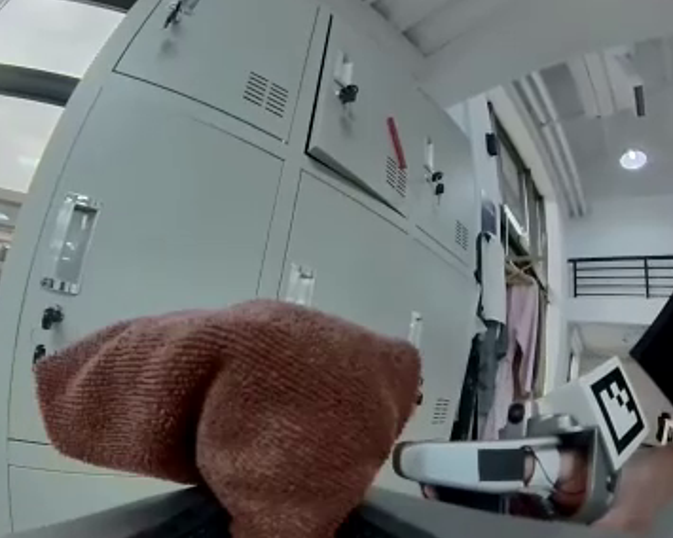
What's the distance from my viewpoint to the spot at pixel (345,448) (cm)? 6.2 cm
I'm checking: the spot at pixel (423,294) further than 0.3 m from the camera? yes
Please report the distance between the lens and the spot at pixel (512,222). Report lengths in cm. 322.3 cm
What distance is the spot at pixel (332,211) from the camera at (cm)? 46.7 cm
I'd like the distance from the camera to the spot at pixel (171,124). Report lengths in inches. 12.3 in
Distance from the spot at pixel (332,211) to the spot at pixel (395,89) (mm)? 409 mm
